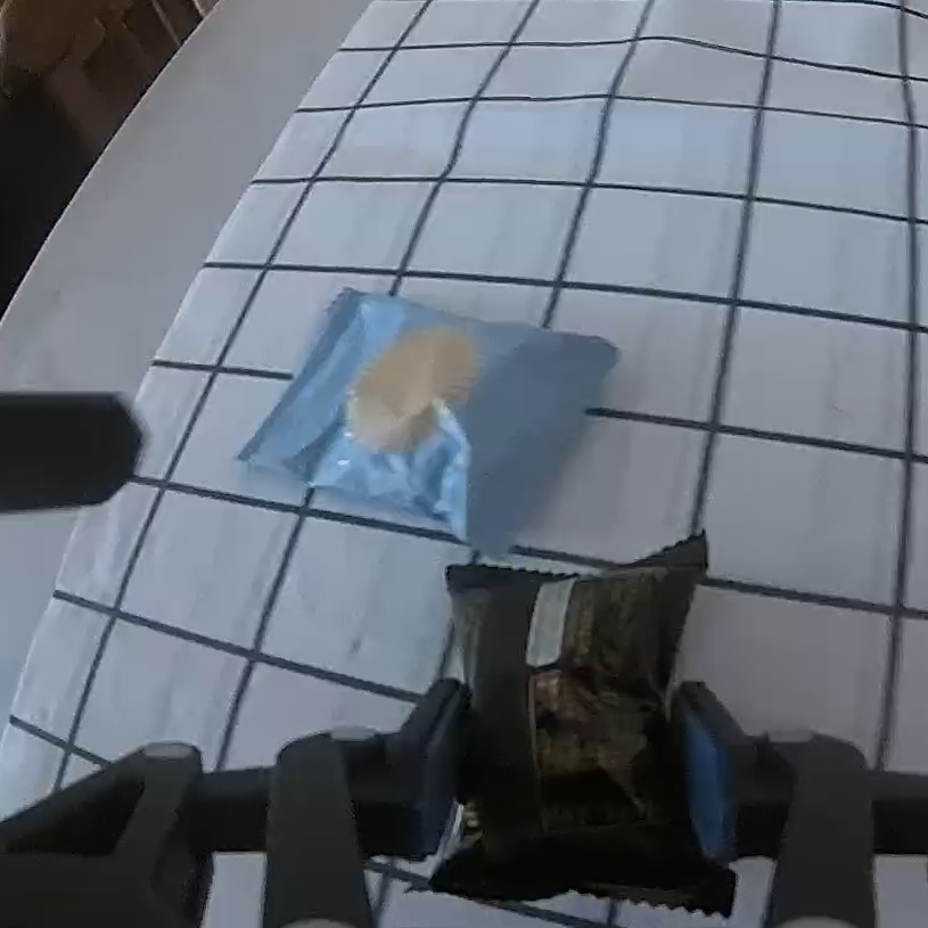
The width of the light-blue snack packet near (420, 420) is 49 millimetres.
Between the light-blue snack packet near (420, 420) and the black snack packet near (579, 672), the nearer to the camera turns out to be the black snack packet.
